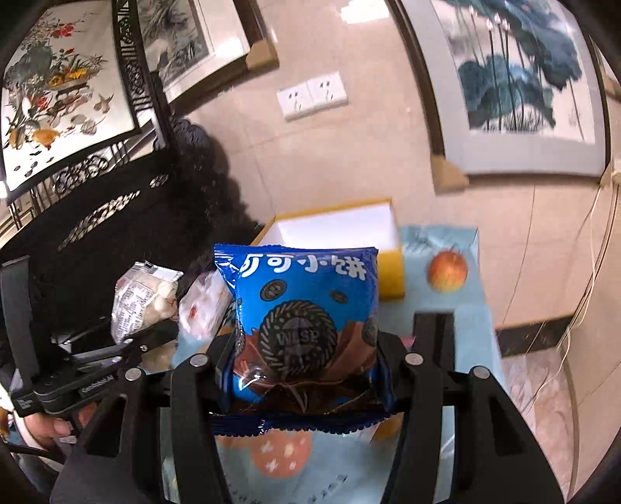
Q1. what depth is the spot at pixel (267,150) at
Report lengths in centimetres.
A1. about 62.0 centimetres

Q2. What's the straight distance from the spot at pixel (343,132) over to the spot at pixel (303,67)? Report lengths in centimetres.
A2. about 20.3 centimetres

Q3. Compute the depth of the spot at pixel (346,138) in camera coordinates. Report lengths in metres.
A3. about 0.543 metres

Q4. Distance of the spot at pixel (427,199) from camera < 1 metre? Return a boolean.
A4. true

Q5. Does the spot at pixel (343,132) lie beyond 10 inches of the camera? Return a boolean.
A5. true

